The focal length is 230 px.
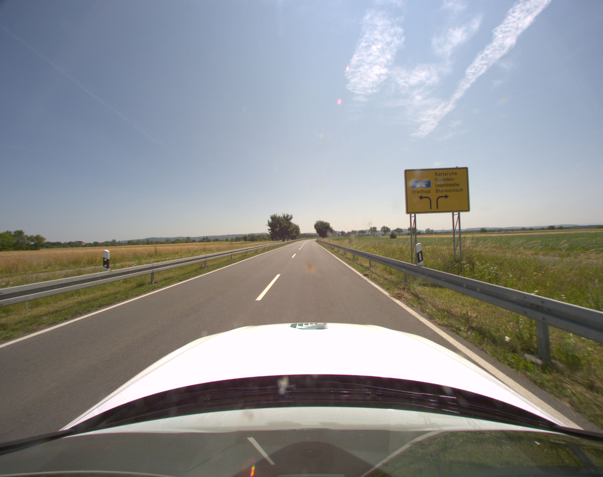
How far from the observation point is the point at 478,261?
7.48 meters

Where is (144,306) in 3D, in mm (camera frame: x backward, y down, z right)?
(-5318, 1602, -3793)

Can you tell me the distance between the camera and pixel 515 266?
6175 millimetres

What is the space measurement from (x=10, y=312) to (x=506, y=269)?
11898mm

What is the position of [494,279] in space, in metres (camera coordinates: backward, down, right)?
(-6.26, 1.15, 5.25)

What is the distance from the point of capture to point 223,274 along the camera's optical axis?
32.7 feet

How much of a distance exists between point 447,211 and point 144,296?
10.7m

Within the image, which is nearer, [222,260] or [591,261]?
[591,261]

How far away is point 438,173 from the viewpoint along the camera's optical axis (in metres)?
8.91

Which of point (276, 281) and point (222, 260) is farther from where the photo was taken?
point (222, 260)

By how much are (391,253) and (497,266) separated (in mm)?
7896

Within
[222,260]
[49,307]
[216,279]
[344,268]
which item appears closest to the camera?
[49,307]

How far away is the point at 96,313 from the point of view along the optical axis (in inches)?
189

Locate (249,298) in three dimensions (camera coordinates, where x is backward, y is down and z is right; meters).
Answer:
(-5.82, 1.56, -1.44)

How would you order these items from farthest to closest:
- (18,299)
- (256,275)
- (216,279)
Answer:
1. (256,275)
2. (216,279)
3. (18,299)

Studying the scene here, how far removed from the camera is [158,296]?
20.3 feet

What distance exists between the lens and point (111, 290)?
735cm

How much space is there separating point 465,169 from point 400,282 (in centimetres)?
547

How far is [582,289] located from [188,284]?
9.75 meters

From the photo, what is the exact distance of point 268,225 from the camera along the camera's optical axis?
74.2 meters

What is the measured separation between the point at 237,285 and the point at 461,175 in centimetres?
937

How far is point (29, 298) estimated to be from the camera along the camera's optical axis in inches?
169
